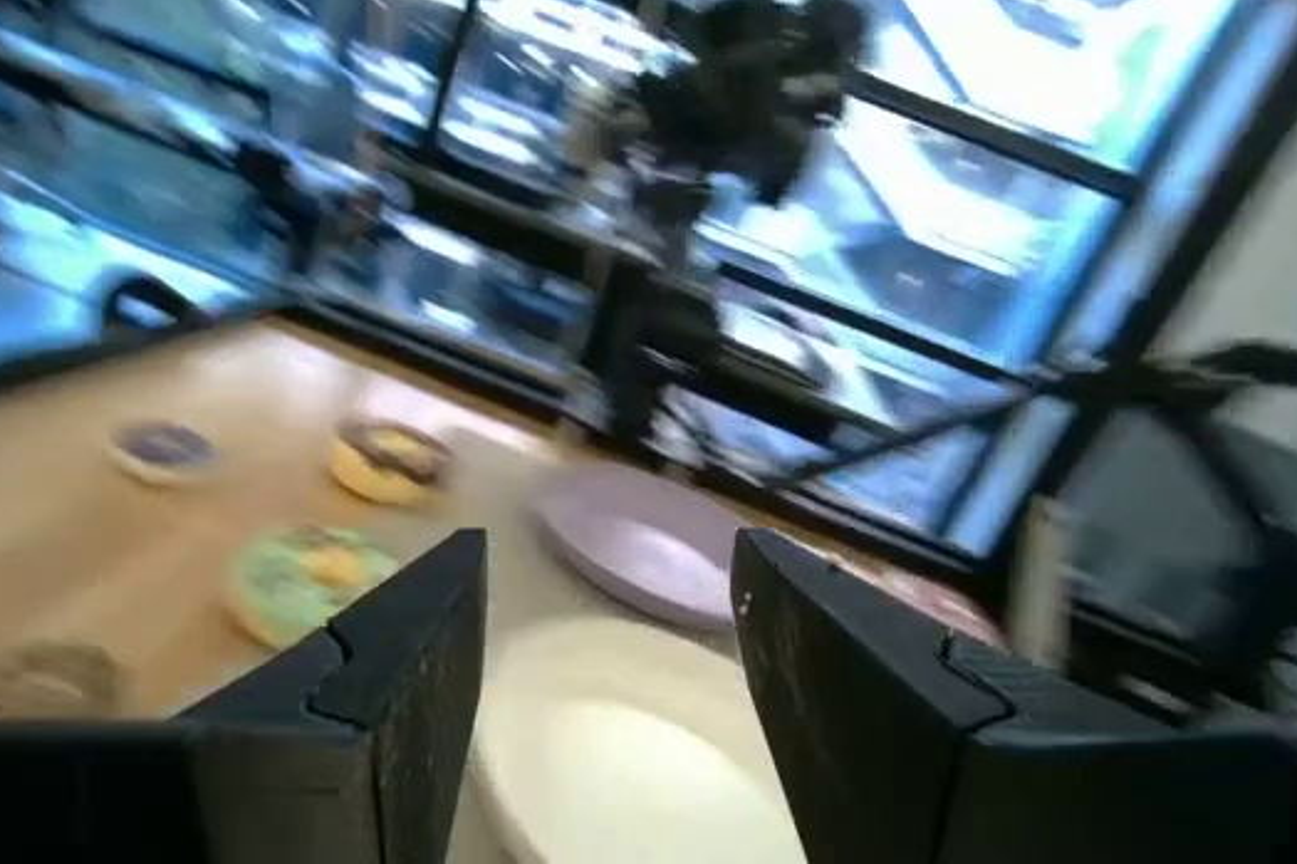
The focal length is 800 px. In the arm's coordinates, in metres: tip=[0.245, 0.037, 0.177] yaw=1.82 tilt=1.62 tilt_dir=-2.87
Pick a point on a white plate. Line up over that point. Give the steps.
White plate: pixel (622, 768)
Going straight down, the gripper lands: below the image
Error right in the image ≈ 0.094 m
Error up in the image ≈ 0.205 m
Image right, in the arm's axes = (cos(yaw), sin(yaw)) = (cos(1.82), sin(1.82)) = (-0.247, 0.969)
Image up, in the arm's axes = (-sin(yaw), cos(yaw)) = (-0.969, -0.247)
Move = error right × image right + error up × image up = 0.094 × (-0.247, 0.969) + 0.205 × (-0.969, -0.247) = (-0.222, 0.040) m
New position = tip + move = (0.245, 0.037) + (-0.222, 0.040) = (0.023, 0.077) m
Length of the move = √((-0.222)² + 0.040²) = 0.226 m
Lined up before the move (within 0.02 m)? 0.226 ≥ 0.02, so no
